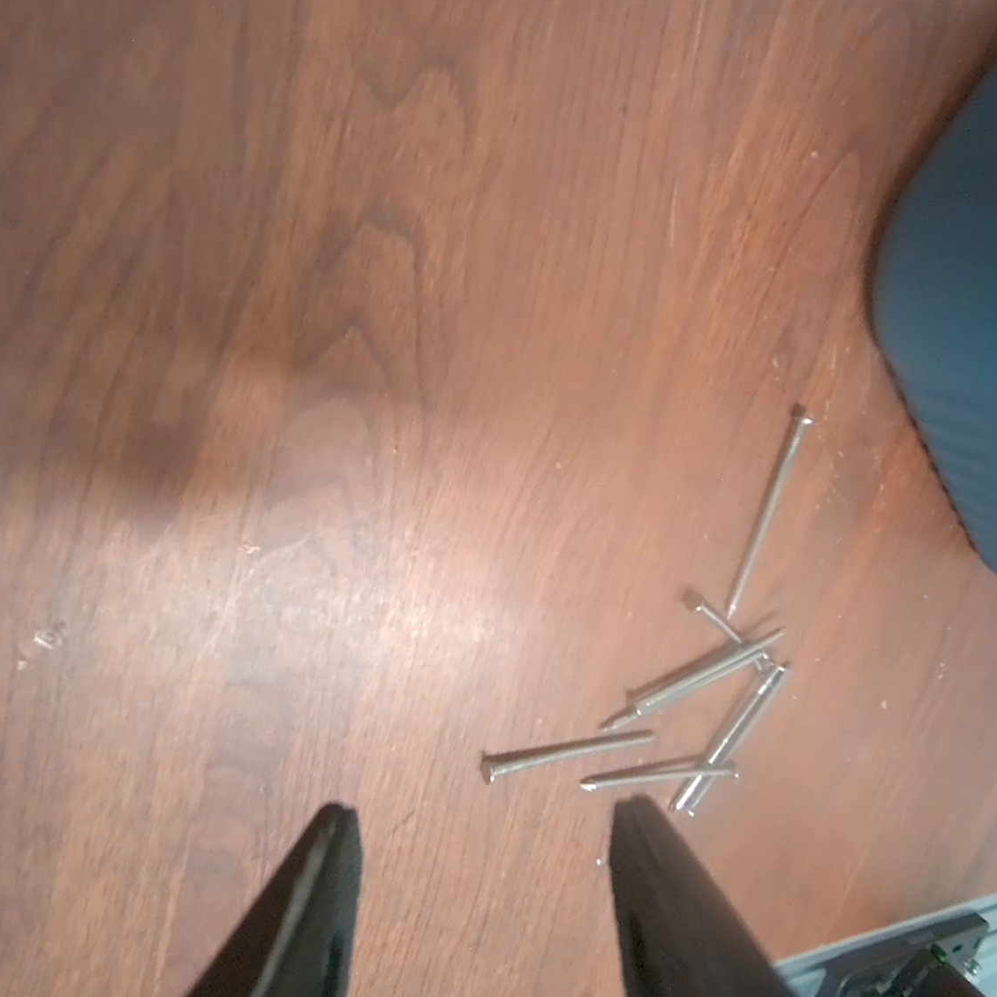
Q1. what is distance of the nail near x=507, y=763 to the camera
(Unit: meters) Number only.
A1. 0.201

Q2. Sighting down the gripper, is the nail near x=507, y=763 within 0.03 metres of that line?
A2. No

